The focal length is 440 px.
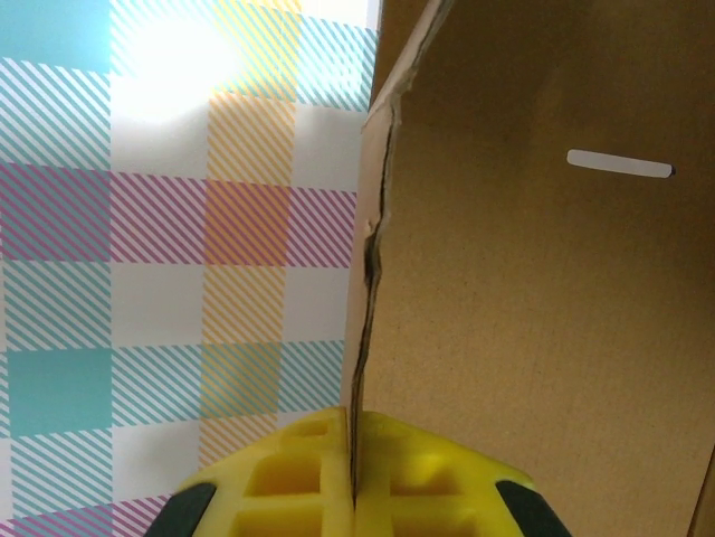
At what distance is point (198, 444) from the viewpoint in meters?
0.490

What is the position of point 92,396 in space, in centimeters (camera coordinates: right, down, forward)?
(-26.4, 12.9, 44.4)

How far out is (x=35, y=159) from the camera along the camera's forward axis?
394 mm

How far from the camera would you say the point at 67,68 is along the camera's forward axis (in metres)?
0.391

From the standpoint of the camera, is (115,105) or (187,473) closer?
(115,105)

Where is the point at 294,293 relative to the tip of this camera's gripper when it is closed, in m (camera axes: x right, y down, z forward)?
(-0.065, -0.008, 0.404)

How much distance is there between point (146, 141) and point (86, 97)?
61mm

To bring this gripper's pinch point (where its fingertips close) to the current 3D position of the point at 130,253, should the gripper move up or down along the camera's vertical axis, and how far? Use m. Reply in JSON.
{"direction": "up", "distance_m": 0.052}

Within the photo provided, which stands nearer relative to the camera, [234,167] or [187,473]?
[234,167]

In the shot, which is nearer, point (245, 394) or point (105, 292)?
point (105, 292)

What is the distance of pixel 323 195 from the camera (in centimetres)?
48.8

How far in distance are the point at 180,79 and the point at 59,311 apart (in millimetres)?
253

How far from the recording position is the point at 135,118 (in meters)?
0.415

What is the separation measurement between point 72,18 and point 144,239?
0.204m

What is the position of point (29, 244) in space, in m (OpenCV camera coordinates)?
(-0.299, -0.024, 0.403)

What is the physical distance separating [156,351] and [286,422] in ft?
0.560

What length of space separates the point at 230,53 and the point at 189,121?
79 mm

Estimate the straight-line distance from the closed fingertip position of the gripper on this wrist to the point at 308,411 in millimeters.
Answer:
459

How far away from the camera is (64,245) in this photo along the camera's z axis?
1.355ft

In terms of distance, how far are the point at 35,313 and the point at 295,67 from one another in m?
0.353

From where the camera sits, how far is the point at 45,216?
1.325 feet

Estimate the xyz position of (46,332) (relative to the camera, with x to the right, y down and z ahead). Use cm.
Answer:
(-29.5, 6.1, 42.0)

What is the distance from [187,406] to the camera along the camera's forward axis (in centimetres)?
47.9

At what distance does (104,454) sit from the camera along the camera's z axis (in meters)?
0.458
